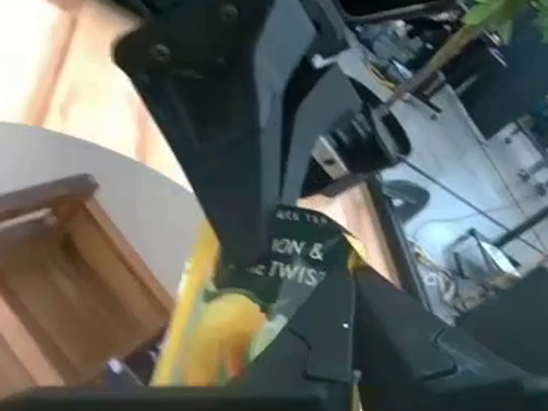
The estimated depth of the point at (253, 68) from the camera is 0.14 m.
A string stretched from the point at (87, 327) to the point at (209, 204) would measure 0.16 m.
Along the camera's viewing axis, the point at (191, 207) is 0.38 m out.
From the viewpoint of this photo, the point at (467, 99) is 4.71 m away.
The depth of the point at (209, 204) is 0.14 m.
